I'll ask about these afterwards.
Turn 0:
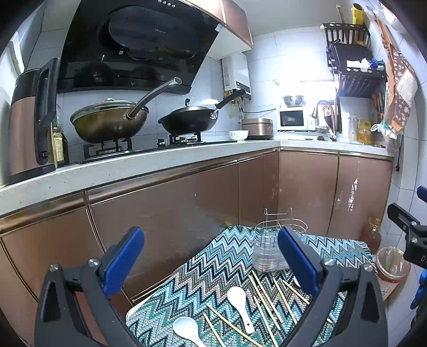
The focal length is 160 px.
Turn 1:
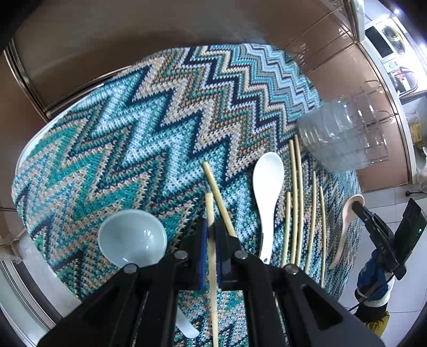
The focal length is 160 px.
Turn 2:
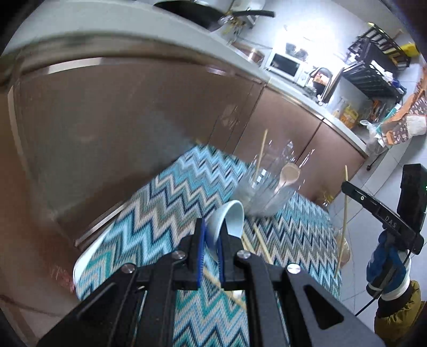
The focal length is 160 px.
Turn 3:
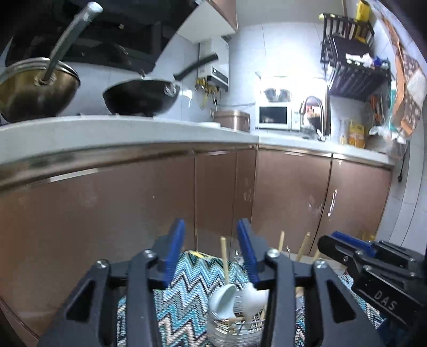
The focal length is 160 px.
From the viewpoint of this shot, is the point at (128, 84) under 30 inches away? yes
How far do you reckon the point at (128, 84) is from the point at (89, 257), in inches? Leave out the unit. 19.4
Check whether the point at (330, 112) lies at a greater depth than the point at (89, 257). yes
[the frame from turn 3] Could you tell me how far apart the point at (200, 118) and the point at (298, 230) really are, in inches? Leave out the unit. 44.9
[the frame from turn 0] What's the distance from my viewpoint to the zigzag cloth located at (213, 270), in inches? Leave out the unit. 16.8
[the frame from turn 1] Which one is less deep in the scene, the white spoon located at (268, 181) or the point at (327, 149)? white spoon located at (268, 181)
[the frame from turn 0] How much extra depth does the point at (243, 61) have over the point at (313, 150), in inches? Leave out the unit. 18.0
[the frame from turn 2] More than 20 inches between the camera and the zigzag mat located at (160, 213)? no
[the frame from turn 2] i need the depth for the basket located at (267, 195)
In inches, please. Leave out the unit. 13.5
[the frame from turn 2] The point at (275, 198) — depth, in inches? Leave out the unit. 14.0
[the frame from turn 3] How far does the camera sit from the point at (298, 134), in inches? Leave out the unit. 47.9
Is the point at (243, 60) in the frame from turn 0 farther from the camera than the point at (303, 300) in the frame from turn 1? yes
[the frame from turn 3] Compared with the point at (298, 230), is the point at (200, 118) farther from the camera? yes
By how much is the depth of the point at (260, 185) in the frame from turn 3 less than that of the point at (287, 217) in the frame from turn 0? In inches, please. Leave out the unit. 8.7
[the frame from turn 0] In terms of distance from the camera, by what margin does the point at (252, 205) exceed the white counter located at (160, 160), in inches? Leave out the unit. 17.2
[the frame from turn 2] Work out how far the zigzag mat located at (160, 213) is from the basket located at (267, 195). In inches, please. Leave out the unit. 9.0
